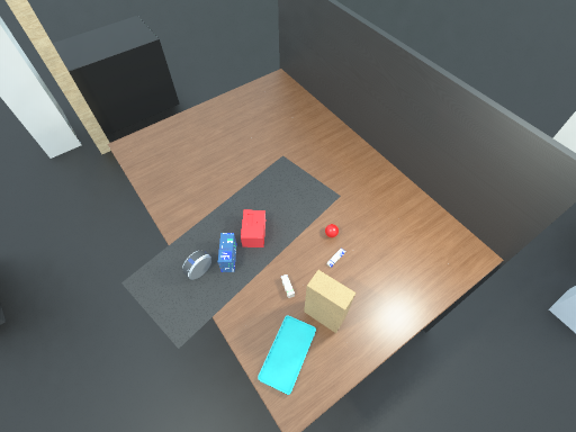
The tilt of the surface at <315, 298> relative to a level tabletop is 89°.
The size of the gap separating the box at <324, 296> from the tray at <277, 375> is 0.022 metres.
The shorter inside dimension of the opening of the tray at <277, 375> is 0.085 metres.
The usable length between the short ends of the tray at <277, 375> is 0.174 metres.
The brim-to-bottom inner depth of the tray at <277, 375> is 0.010 metres.
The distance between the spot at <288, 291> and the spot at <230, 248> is 0.210 metres.
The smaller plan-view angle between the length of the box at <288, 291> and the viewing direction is 20°.
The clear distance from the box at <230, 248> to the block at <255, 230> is 0.019 metres.
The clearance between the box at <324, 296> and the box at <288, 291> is 0.047 metres.
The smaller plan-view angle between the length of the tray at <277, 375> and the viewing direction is 24°.
